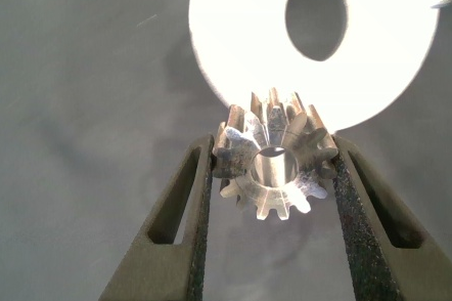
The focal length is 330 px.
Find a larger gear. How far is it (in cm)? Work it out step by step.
Location: (282, 134)
Edges: (261, 218), (286, 99)
Apparent span = sqrt((286 - 261)^2 + (218 - 99)^2) = 122 px
Actual span: about 4.2 cm
Depth = focal length * actual span / apparent span = 330 * 4.2 / 122 = 11.4 cm
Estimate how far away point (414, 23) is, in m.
0.207
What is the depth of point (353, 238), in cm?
9.7
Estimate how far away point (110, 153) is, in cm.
21.2
